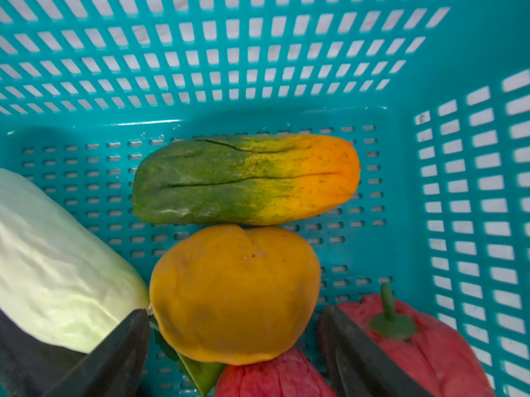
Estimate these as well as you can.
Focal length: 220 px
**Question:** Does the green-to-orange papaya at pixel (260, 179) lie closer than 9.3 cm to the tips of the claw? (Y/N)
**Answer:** Y

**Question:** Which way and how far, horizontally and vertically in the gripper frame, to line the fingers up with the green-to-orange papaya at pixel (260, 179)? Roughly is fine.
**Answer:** 2 cm right and 4 cm up

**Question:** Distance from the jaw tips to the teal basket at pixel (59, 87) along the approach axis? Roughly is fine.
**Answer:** about 8 cm

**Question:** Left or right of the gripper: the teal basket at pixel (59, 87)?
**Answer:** left

